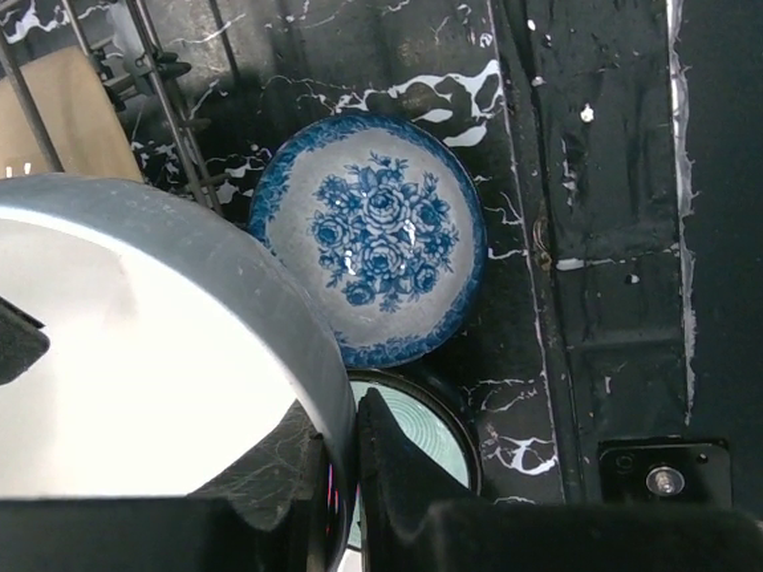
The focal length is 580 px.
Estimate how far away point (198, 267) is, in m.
0.096
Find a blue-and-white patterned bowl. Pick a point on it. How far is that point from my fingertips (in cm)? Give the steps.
Where the fingertips would meet: at (342, 392), depth ≈ 14.9 cm
Blue-and-white patterned bowl: at (370, 252), depth ≈ 31.5 cm
Ahead = object depth - fingertip depth = 31.5 - 14.9 = 16.6 cm
Right of the fingertips ≈ 1.3 cm
Down from the fingertips ≈ -5.7 cm
Straight-line distance = sqrt(ahead^2 + right^2 + down^2) = sqrt(16.6^2 + 1.3^2 + (-5.7)^2) = 17.6 cm
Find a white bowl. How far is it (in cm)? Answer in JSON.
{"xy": [65, 358], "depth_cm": 15.2}
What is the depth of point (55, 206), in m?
0.094
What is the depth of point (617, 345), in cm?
32.3
